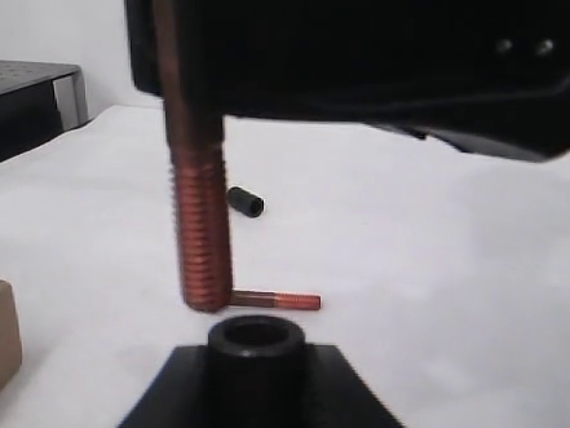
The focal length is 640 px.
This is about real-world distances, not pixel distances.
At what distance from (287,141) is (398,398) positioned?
44.5 centimetres

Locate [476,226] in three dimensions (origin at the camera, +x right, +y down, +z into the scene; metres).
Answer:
(0.152, 0.010, 0.522)

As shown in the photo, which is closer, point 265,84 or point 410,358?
point 265,84

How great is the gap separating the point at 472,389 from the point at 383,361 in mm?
47

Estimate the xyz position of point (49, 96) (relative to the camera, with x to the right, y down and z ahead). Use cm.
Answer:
(-29.8, -14.9, 79.7)

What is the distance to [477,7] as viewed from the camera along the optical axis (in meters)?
0.12

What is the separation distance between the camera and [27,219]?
0.52 m

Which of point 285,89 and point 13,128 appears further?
point 13,128

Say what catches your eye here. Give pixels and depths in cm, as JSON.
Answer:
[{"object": "upright sleeve", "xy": [255, 349], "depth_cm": 10.5}, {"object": "cloth", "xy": [454, 323], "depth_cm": 38.9}, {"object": "loose bolt", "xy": [275, 303], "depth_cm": 39.6}, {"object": "loose sleeve", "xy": [247, 201], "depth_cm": 52.7}]

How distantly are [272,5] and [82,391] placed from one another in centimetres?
27.6

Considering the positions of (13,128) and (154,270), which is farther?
(13,128)

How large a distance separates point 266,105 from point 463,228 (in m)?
0.44

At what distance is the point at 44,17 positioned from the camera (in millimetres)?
847

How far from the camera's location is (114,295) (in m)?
0.41

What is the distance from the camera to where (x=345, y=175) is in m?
0.63

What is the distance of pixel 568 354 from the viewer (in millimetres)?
364

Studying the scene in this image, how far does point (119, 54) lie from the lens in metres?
0.84

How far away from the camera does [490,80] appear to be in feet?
0.39
